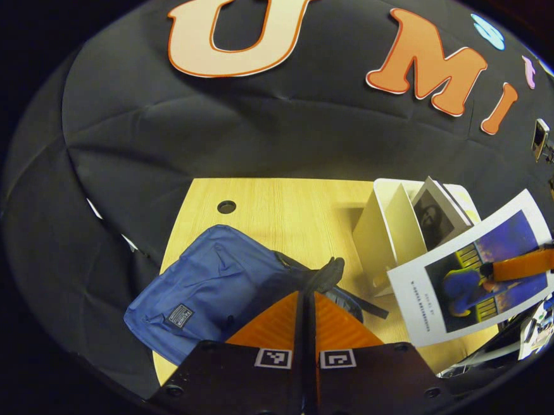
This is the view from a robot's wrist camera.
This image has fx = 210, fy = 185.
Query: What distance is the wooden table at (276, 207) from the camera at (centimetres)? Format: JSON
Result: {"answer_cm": 61.9}
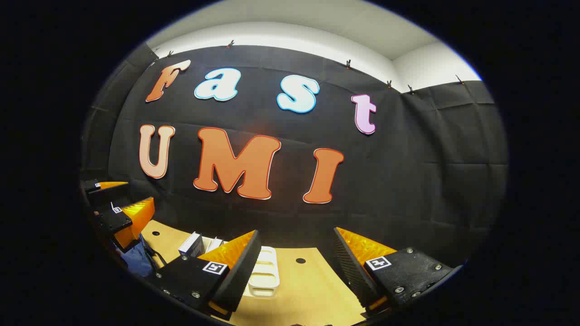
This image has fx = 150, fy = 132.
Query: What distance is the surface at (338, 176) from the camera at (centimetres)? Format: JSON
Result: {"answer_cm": 63.6}
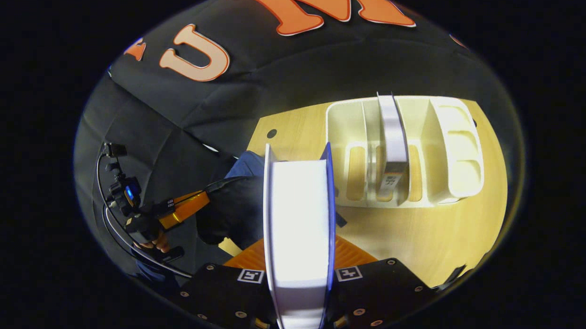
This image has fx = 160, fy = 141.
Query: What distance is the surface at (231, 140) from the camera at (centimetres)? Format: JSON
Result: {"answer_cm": 87.9}
